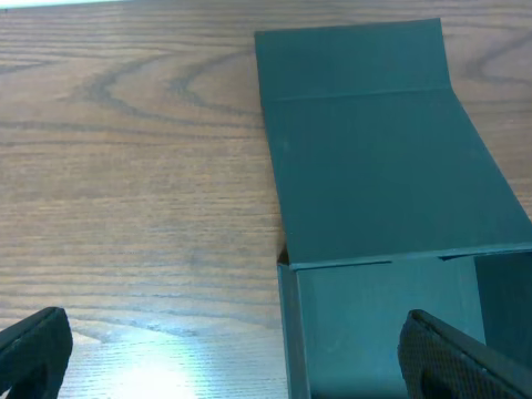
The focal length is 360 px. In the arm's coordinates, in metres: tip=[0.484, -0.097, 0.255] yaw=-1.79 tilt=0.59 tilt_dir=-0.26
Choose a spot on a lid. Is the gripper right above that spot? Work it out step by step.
Lid: pixel (392, 187)
Where the gripper would land: (223, 269)
Error right in the picture: about 0.142 m
Error up in the picture: about 0.074 m
Picture right, in the arm's axes = (cos(yaw), sin(yaw)) = (cos(-1.79), sin(-1.79)) = (-0.217, -0.976)
Picture up, in the arm's axes = (-sin(yaw), cos(yaw)) = (0.976, -0.217)
Move = error right * picture right + error up * picture up = 0.142 * (-0.217, -0.976) + 0.074 * (0.976, -0.217) = (0.041, -0.155) m
Target = tip + move = (0.484, -0.097) + (0.041, -0.155) = (0.525, -0.252) m
Length of the move = sqrt(0.041^2 + (-0.155)^2) = 0.160 m
Lined up (within 0.02 m)? 0.160 >= 0.02, so no
